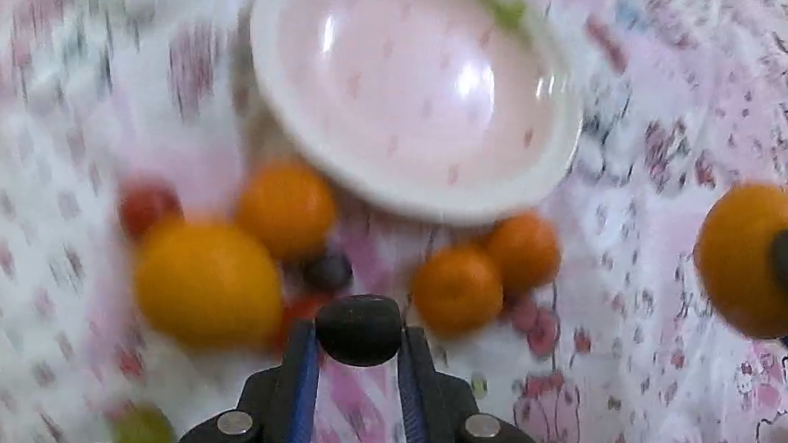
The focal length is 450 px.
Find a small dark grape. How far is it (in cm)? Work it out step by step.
Pixel: (357, 330)
Edges: (358, 295), (358, 366)
Span in the image = 366 − 295 = 71 px
Actual span ≈ 1.9 cm
Depth = focal length × actual span / span in the image = 450 × 1.9 / 71 = 12.0 cm
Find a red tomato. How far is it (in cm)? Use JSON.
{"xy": [148, 209], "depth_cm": 19.0}
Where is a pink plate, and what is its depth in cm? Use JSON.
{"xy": [413, 98], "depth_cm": 25.9}
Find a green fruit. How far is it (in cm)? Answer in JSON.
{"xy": [142, 428], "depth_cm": 16.5}
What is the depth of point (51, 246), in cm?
18.3
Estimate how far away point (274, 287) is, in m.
0.175
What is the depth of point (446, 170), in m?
0.246
